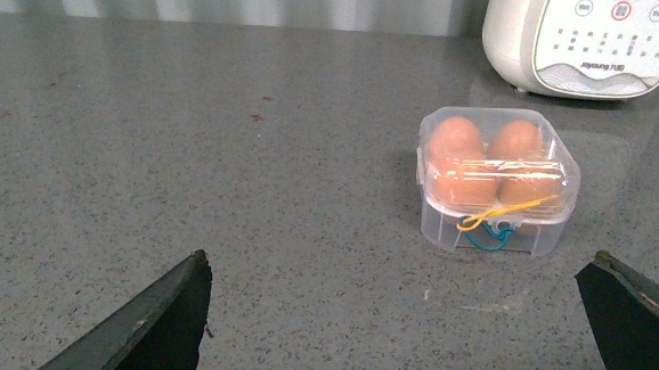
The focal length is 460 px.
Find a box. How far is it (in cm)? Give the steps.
Location: (497, 171)
Edge pixels: (417, 177), (578, 184)
Span in the image = √((578 - 417)² + (184 - 177)²) = 161 px
Actual span ≈ 10.1 cm
Distance from the camera = focal length · actual span / span in the image = 460 · 10.1 / 161 = 28.9 cm
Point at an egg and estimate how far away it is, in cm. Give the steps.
Location: (518, 141)
Edge pixels: (491, 140), (542, 140)
Span in the image = 542 - 491 = 51 px
Actual span ≈ 3.5 cm
Distance from the camera = focal length · actual span / span in the image = 460 · 3.5 / 51 = 31.6 cm
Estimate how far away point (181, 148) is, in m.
0.404
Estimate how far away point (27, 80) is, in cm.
52.0
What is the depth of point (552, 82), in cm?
50.2
